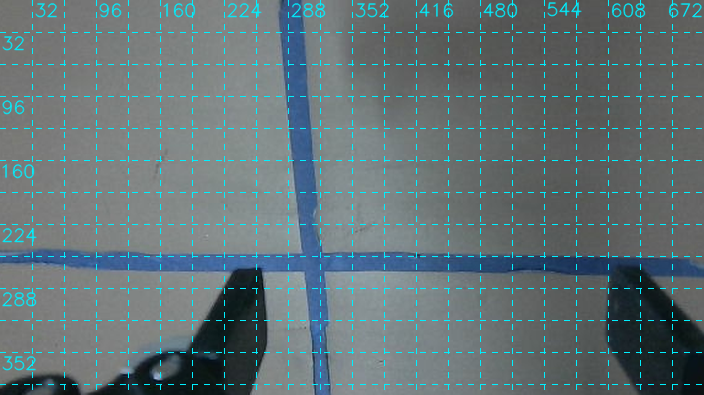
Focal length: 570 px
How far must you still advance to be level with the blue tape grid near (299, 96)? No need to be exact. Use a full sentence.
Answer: Measured along the approach axis, the fingertips are short of the blue tape grid near (299, 96) by 105 mm.
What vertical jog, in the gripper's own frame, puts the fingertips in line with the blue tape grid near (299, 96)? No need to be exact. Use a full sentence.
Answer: Viewed through the wrist-mounted camera, the blue tape grid near (299, 96) is displaced vertically from the gripper's boresight by 38 mm up.
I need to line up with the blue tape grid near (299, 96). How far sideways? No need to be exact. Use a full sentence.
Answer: The side-to-side move that centers the gripper on the blue tape grid near (299, 96) is 56 mm to the left.
